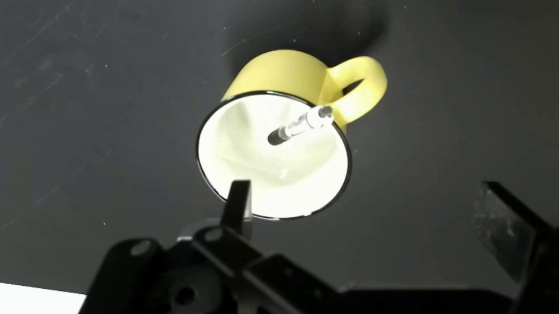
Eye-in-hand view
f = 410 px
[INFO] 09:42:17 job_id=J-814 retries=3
[request] How far away does the point at (300,122) sit from the point where this was shot? Answer in a sentence.
[reply] The point at (300,122) is at a depth of 23.5 cm.
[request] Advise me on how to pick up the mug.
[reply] Grasp it by its handle or rim and keep it steady so the thing inside doesn't fall out.
[request] Need the closer of the point at (238,220) and the handle at (372,83) to the camera. Answer in a sentence.
[reply] Weighing the point at (238,220) against the handle at (372,83) for camera distance, the nearer is the point at (238,220).
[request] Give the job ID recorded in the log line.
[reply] J-814
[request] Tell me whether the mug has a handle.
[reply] Yes, it does.
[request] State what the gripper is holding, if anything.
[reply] Nothing, it looks empty.
